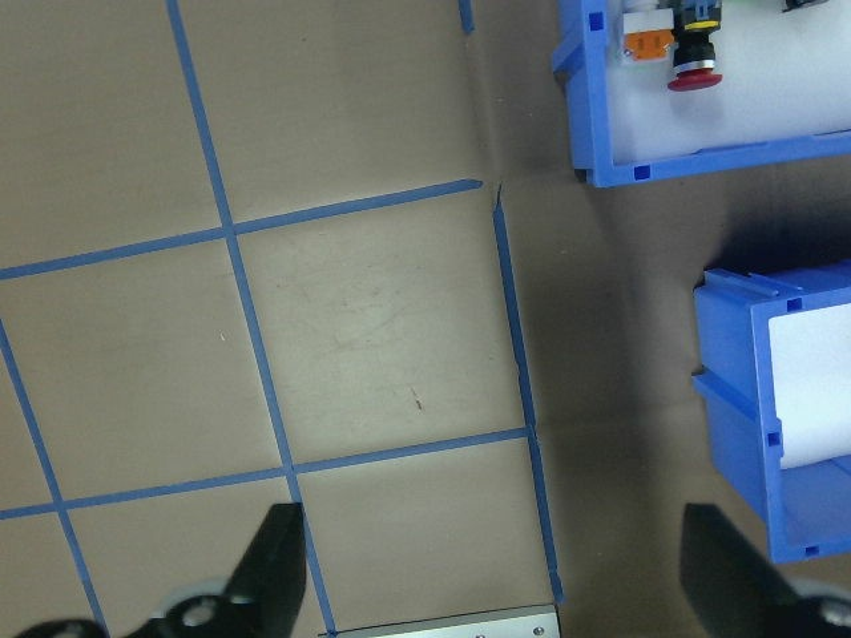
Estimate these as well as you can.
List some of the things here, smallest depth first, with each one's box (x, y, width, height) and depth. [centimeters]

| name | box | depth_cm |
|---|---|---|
| blue plastic bin | [552, 0, 299, 186] | 44.4 |
| orange and white connector | [621, 0, 53, 62] | 45.1 |
| blue plastic bin | [694, 262, 157, 300] | 49.5 |

